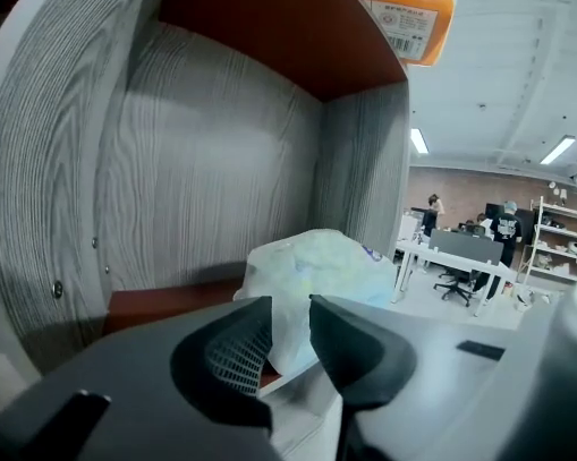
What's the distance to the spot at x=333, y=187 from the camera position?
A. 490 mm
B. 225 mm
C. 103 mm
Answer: B. 225 mm
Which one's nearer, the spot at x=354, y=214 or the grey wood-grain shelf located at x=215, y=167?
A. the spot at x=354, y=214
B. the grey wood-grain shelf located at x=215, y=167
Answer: B. the grey wood-grain shelf located at x=215, y=167
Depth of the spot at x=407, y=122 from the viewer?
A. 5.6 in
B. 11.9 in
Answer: A. 5.6 in
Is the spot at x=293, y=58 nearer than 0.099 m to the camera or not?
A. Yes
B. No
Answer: B. No
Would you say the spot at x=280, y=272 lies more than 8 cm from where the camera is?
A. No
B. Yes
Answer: B. Yes
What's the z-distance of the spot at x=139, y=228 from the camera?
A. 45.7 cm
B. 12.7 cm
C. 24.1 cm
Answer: B. 12.7 cm
